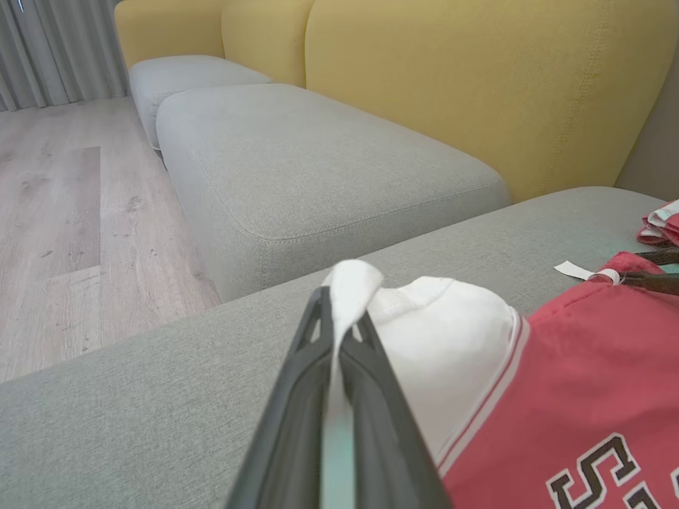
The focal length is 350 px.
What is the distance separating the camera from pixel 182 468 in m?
0.191

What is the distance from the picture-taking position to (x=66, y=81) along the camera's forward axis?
2598 mm

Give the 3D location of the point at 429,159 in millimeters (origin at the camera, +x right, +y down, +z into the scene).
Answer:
(173, -183, 675)

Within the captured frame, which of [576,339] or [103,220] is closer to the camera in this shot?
[576,339]

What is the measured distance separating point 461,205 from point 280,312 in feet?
1.410

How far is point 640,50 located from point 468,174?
1.159 ft

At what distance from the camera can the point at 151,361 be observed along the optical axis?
0.264 m

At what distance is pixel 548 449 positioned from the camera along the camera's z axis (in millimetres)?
196

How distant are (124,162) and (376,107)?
1.245 m

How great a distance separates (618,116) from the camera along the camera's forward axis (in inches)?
25.94

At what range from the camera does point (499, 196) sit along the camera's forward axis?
2.215 feet

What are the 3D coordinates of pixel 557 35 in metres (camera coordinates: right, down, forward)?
(0.377, -0.379, 0.600)

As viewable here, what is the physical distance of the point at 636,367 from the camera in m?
0.233

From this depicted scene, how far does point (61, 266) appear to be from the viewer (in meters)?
0.951

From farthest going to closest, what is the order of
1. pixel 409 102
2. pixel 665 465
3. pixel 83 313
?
pixel 409 102, pixel 83 313, pixel 665 465

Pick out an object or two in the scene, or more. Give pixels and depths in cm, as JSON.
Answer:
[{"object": "yellow backrest", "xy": [483, 85], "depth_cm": 73.9}]

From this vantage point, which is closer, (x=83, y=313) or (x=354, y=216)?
(x=354, y=216)

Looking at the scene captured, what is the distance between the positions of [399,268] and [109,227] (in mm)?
1125
